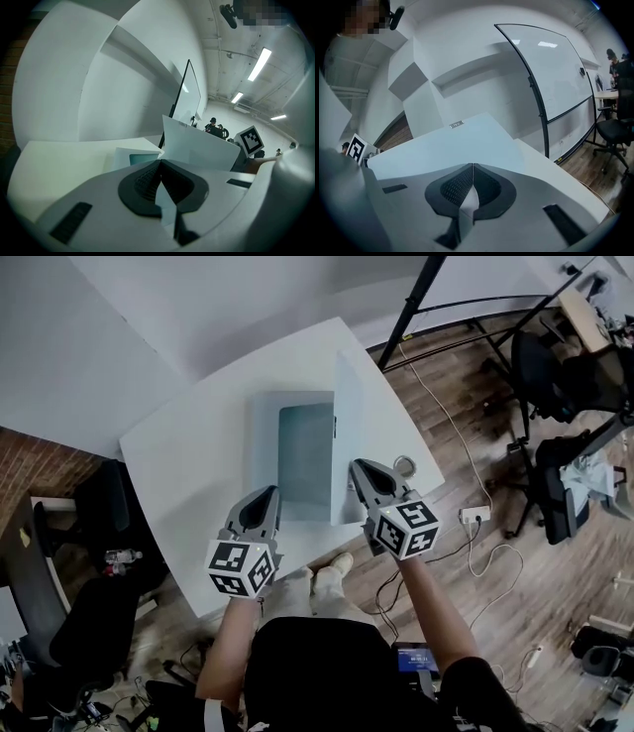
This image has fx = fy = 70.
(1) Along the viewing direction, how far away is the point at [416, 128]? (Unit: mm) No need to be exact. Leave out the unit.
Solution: 606
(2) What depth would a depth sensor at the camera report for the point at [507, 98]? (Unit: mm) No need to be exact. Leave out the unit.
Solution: 661
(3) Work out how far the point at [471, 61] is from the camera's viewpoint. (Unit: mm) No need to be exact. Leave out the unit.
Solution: 499
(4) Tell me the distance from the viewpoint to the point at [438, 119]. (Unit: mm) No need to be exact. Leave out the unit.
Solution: 565
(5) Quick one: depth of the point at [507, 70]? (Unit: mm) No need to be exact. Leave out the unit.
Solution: 614
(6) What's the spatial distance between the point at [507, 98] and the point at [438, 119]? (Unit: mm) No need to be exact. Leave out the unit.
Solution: 656
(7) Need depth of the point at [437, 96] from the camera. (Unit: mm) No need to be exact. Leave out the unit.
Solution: 590
